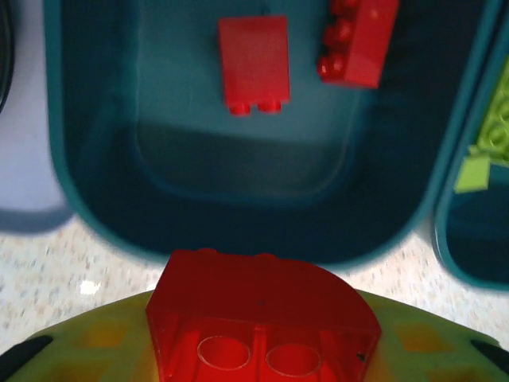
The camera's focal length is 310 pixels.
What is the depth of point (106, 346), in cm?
6.1
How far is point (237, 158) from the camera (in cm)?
18.7
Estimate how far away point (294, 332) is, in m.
0.068
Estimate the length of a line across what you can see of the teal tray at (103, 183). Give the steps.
Real size ≈ 16.8 cm
Opposite edges: (49, 132), (460, 132)
Size in pixels = 460 - 49 = 411 px
